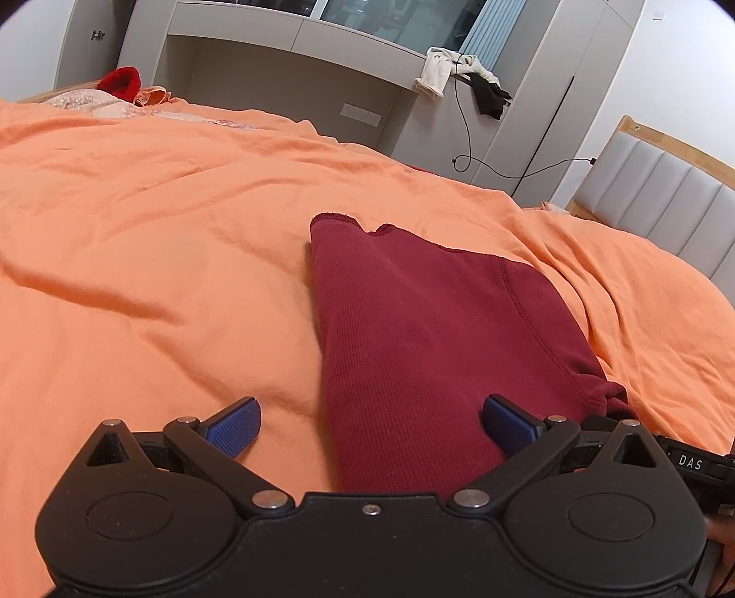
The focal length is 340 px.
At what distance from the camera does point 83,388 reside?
0.105m

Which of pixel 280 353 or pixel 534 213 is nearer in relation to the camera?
pixel 280 353

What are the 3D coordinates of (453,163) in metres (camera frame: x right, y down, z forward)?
(0.418, -0.805, 1.659)

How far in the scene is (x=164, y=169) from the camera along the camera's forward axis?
29.8 centimetres

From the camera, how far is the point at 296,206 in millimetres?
322

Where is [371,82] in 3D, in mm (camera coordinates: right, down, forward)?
(-15, -1448, 1771)

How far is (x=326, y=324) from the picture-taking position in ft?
0.652

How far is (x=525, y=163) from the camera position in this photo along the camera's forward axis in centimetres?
167.6

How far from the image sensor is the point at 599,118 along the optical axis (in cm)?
146.0

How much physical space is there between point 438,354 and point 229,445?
0.123 metres

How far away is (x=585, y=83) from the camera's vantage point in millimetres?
1346

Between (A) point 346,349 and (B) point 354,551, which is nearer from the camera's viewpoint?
(B) point 354,551

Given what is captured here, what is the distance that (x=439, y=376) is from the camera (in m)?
0.174

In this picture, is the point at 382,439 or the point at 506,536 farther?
the point at 382,439

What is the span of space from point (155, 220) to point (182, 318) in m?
0.122

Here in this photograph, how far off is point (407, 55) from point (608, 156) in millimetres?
1037

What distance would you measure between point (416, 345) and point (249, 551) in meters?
0.150

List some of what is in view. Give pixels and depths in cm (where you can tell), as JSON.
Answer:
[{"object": "small bright red cloth", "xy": [121, 82]}, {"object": "grey cabinet", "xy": [321, 41], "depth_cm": 121.3}, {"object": "wrinkled orange bedsheet", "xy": [152, 258], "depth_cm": 19.2}, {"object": "folded dark red knit garment", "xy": [427, 341], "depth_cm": 19.5}]
